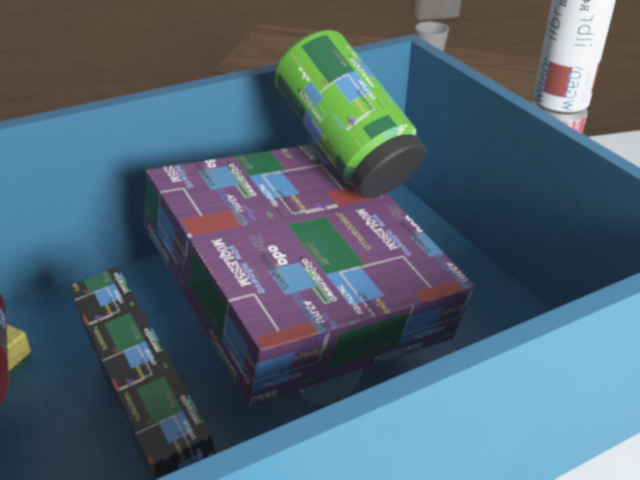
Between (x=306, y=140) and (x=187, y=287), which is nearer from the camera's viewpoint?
(x=187, y=287)

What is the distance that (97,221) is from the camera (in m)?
0.698

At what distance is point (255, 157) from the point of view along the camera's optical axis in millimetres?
655

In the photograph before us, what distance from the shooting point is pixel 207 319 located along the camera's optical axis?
55.7cm

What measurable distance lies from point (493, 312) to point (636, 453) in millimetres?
173

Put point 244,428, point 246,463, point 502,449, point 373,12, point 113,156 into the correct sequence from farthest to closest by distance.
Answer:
point 373,12 → point 113,156 → point 244,428 → point 502,449 → point 246,463

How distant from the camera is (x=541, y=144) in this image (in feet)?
2.117

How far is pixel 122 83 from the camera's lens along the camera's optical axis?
110.29 inches

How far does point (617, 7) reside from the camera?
11.612 feet

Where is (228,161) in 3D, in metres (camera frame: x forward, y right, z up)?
(0.643, -0.078, 0.067)

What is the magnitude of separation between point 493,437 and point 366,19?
309.8cm

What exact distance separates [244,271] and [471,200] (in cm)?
30.4

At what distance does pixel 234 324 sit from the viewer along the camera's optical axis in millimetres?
513

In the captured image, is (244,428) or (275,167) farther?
(275,167)

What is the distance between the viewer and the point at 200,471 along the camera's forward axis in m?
0.352

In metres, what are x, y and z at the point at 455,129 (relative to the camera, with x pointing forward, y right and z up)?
(0.746, 0.133, 0.109)

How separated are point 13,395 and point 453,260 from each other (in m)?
0.417
